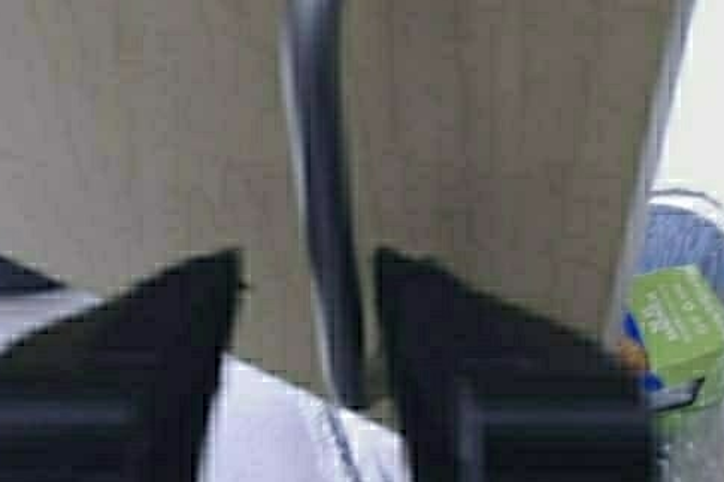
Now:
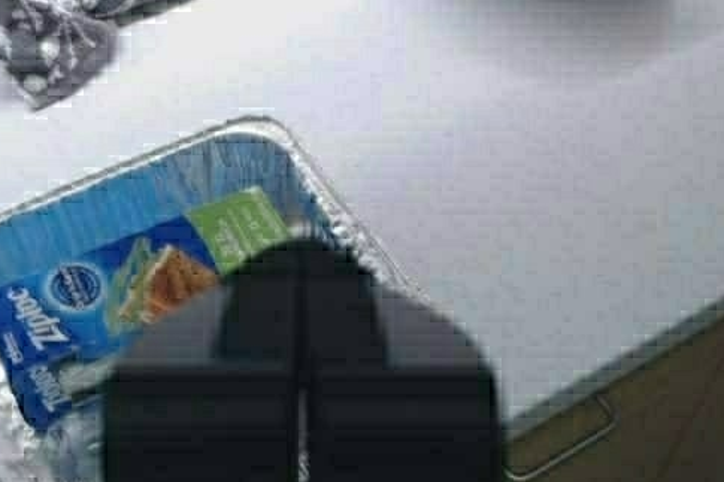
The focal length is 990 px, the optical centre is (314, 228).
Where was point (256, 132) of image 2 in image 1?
[688, 206]
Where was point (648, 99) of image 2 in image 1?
out of view
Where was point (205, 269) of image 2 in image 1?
[630, 343]
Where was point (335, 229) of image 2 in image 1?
out of view
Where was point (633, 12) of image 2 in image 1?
out of view
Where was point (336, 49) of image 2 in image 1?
out of view
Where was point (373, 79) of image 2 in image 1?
out of view
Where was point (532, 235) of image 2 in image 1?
out of view
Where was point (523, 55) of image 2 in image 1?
out of view
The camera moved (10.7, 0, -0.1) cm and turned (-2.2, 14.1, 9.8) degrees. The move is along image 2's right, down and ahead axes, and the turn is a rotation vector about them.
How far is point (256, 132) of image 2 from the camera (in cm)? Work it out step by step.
Same point in image 1: (688, 206)
Lens distortion: small
With the camera's turn undone = (688, 206) rotated by (2.2, -14.1, -9.8) degrees = (418, 130)
Parallax in x = 418 - 256 = 162 px
Pixels from centre = 418 - 314 = 104 px
Depth = (focal length * move right - pixels from centre * move ahead) / parallax = (990 * 10.7 - 104 * (-0.1)) / 162 = (10593 - (-10.4)) / 162 = 10603.4 / 162 = 65.5 cm
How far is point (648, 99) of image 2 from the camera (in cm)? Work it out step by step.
Same point in image 1: out of view, so can't triangulate
Depth by eye ~ 74.6 cm
